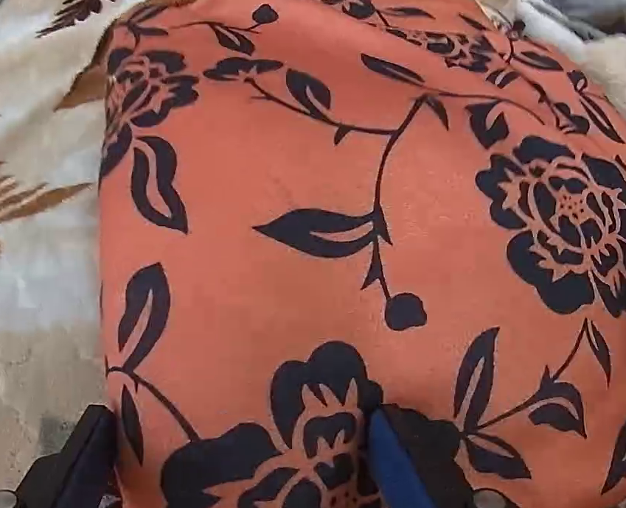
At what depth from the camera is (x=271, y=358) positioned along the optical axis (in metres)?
0.11

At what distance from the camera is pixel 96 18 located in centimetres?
28.2

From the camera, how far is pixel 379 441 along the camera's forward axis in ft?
0.33

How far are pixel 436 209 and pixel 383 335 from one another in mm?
45

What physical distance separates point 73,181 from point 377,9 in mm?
180

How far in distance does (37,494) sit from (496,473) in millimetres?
113

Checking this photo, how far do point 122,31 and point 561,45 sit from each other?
30.9 centimetres

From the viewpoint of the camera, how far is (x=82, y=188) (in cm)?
19.5

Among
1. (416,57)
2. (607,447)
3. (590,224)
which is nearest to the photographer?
(607,447)

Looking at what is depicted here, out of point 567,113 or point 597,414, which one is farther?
point 567,113

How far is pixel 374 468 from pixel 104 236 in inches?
4.12

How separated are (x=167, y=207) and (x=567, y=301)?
128 millimetres

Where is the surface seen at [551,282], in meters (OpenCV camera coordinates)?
(0.077, 0.007, 0.131)

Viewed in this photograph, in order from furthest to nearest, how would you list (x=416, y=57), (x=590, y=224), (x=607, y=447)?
(x=416, y=57) > (x=590, y=224) > (x=607, y=447)

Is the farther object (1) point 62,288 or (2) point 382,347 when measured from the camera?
(1) point 62,288

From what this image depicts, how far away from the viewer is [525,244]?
0.14 m

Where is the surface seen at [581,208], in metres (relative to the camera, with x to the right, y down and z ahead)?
(0.101, -0.019, 0.148)

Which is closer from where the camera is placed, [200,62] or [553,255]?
[553,255]

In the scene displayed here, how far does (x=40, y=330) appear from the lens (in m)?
0.15

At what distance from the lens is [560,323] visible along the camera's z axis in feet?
0.41

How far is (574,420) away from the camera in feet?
0.38

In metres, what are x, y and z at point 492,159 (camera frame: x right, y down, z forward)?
(0.064, -0.034, 0.151)

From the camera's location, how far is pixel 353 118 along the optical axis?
0.15 metres
